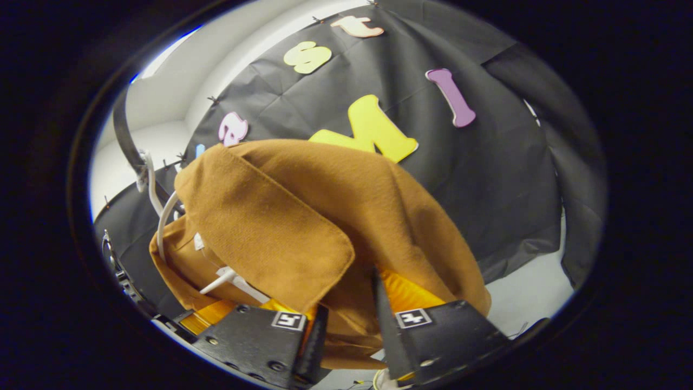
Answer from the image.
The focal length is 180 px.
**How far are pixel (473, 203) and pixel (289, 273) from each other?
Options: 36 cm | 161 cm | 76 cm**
76 cm

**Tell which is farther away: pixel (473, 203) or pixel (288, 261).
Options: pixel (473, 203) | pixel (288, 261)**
pixel (473, 203)

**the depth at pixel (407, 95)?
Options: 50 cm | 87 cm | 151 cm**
50 cm

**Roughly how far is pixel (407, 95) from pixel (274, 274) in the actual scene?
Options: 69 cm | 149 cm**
69 cm

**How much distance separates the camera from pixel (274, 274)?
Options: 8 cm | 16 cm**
8 cm

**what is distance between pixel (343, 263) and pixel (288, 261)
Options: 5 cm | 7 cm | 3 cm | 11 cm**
3 cm

